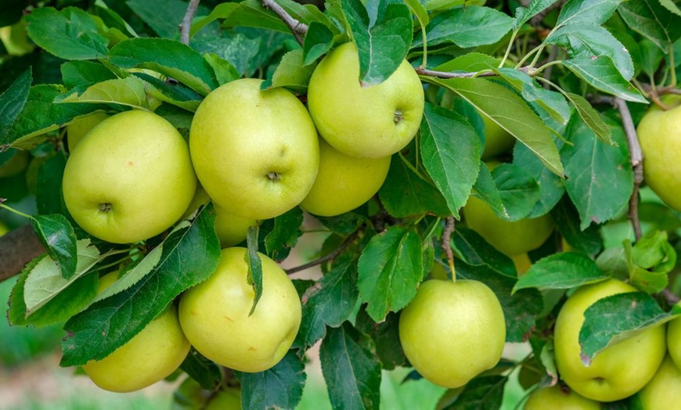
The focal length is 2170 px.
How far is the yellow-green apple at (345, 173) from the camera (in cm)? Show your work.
Opposite edges: (330, 145), (309, 213)
Physical span: about 4.1 cm
Span in the image = sqrt((330 - 309)^2 + (213 - 145)^2) = 71 px
Distance = focal length * physical span / span in the image = 2170 * 4.1 / 71 = 125.3 cm
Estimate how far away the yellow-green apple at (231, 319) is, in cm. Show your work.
Opposite edges: (283, 269), (205, 357)
Physical span: about 6.7 cm
Span in the image = sqrt((283 - 205)^2 + (357 - 269)^2) = 118 px
Distance = focal length * physical span / span in the image = 2170 * 6.7 / 118 = 123.2 cm
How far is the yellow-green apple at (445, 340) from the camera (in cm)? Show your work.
Opposite edges: (451, 280), (451, 388)
Physical span: about 6.5 cm
Span in the image = 388 - 280 = 108 px
Distance = focal length * physical span / span in the image = 2170 * 6.5 / 108 = 130.6 cm
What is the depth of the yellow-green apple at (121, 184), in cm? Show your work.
Opposite edges: (62, 179), (197, 179)
Physical span: about 7.4 cm
Span in the image = 197 - 62 = 135 px
Distance = focal length * physical span / span in the image = 2170 * 7.4 / 135 = 118.9 cm
